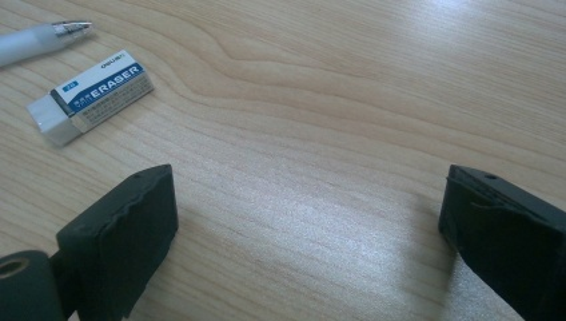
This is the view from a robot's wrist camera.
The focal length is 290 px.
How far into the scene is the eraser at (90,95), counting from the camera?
about 11.2cm
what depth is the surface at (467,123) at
about 11.8cm
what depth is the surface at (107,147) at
about 11.4cm
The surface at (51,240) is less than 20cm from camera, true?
yes
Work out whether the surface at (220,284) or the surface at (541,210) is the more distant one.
the surface at (220,284)
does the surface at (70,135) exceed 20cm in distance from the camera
no
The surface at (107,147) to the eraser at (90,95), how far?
about 2.1cm
